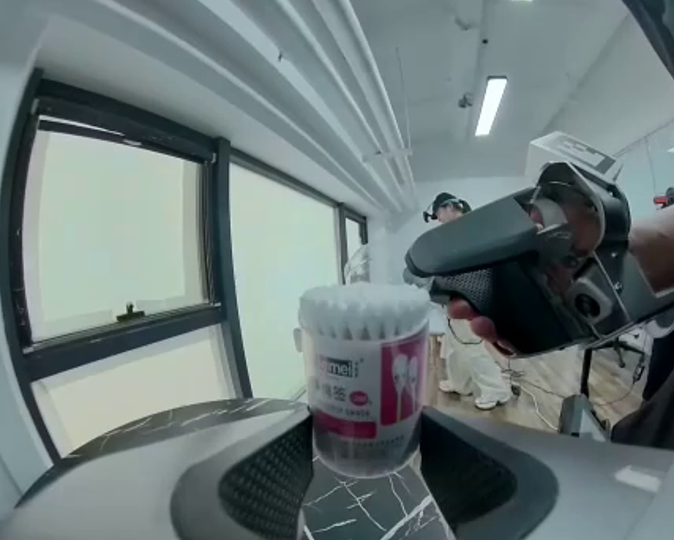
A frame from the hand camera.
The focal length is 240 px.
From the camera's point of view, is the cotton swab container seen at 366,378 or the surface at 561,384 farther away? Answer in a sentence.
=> Given the surface at 561,384 and the cotton swab container seen at 366,378, the farther one from the lens is the surface at 561,384.
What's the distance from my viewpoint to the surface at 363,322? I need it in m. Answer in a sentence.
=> The camera is separated from the surface at 363,322 by 0.078 meters.
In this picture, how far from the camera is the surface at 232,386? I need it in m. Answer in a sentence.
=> The surface at 232,386 has a depth from the camera of 1.191 meters.
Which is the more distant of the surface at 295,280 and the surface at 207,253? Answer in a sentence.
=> Comparing how far the surface at 295,280 and the surface at 207,253 are from the camera, the farther is the surface at 295,280.
